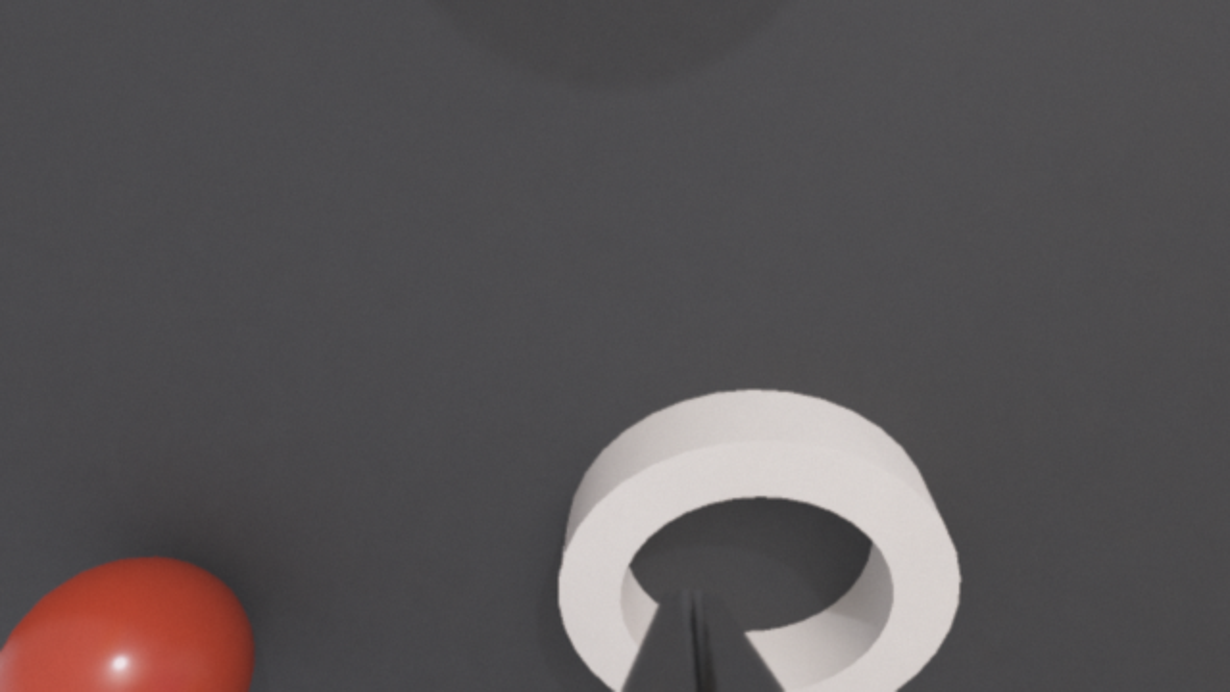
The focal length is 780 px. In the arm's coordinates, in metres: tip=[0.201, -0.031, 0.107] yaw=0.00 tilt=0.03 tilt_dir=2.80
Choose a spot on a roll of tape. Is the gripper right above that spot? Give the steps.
Roll of tape: at (777, 462)
Spot straight below the gripper: (674, 267)
Offset right in the picture ≈ 0.028 m
Offset up in the picture ≈ -0.042 m
Picture right, in the arm's axes = (cos(yaw), sin(yaw)) = (cos(0.00), sin(0.00)) = (1.000, 0.000)
Picture up, in the arm's axes = (-sin(yaw), cos(yaw)) = (0.000, 1.000)
Move = offset right × picture right + offset up × picture up = 0.028 × (1.000, 0.000) + (-0.042) × (0.000, 1.000) = (0.028, -0.042) m
Goal = tip + move = (0.201, -0.031) + (0.028, -0.042) = (0.229, -0.073) m
Distance to move = √(0.028² + (-0.042)²) = 0.050 m
Lined up (within 0.02 m)? 0.050 ≥ 0.02, so no
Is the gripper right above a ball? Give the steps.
Ball: at (133, 633)
Spot straight below the gripper: (674, 267)
Offset right in the picture ≈ -0.140 m
Offset up in the picture ≈ -0.097 m
Picture right, in the arm's axes = (cos(yaw), sin(yaw)) = (cos(0.00), sin(0.00)) = (1.000, 0.000)
Picture up, in the arm's axes = (-sin(yaw), cos(yaw)) = (0.000, 1.000)
Move = offset right × picture right + offset up × picture up = -0.140 × (1.000, 0.000) + (-0.097) × (0.000, 1.000) = (-0.140, -0.097) m
Goal = tip + move = (0.201, -0.031) + (-0.140, -0.097) = (0.061, -0.128) m
Distance to move = √((-0.140)² + (-0.097)²) = 0.170 m
Lined up (within 0.02 m)? 0.170 ≥ 0.02, so no
